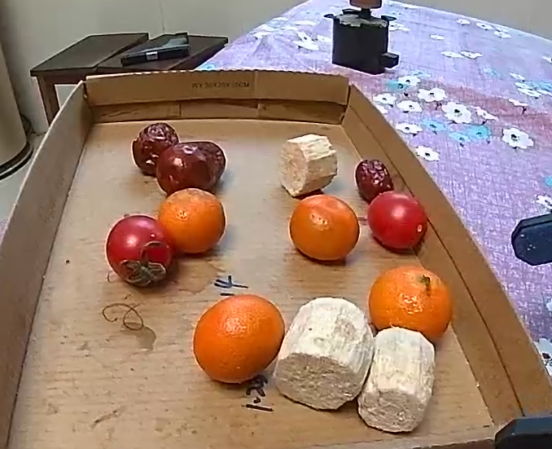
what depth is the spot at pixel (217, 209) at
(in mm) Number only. 238
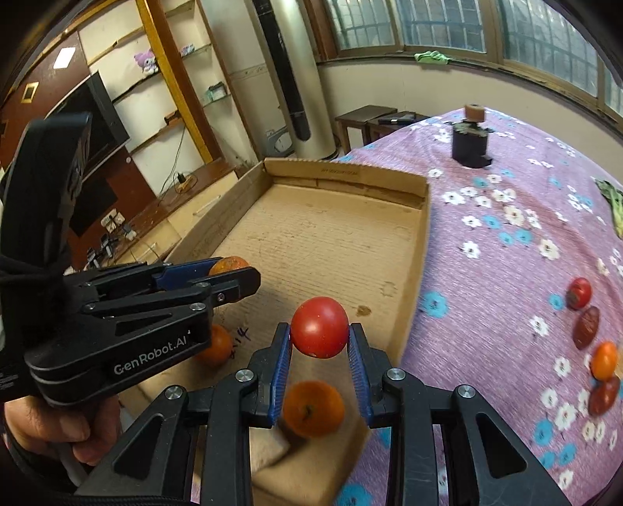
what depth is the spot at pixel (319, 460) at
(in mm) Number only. 117
